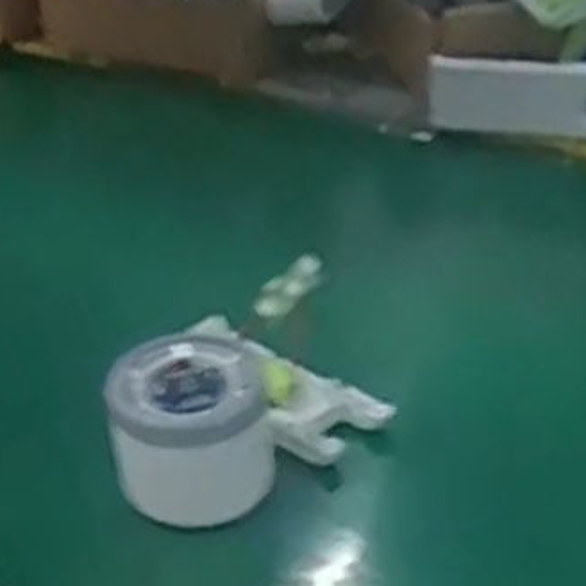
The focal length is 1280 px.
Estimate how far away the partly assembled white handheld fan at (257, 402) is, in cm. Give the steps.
Endpoints: (131, 506), (354, 386)
Real size ≈ 10.0 cm
Apparent size = √((354 - 131)² + (506 - 386)²) = 253 px
Depth = focal length · real size / apparent size = 1280 · 10.0 / 253 = 50.6 cm
